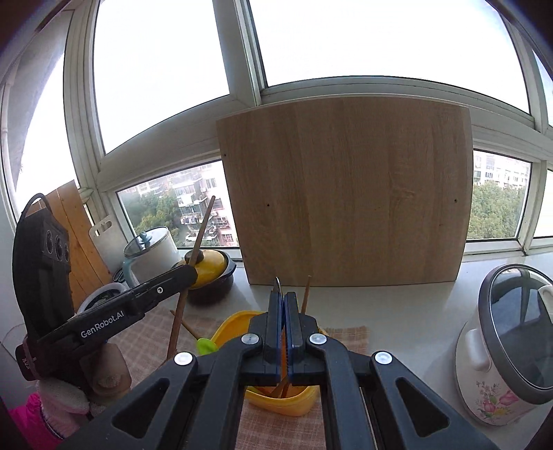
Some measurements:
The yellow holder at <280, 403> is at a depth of 16.4 cm.
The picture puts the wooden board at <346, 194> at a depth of 39.3 cm.
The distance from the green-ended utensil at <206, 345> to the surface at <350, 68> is 59.1 cm.
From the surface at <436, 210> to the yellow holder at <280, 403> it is 43.4 cm.
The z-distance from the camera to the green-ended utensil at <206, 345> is 23.2 cm.
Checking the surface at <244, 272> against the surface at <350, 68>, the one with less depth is the surface at <350, 68>.
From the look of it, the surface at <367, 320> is 38.4 cm from the camera.
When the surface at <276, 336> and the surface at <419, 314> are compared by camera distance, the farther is the surface at <419, 314>.
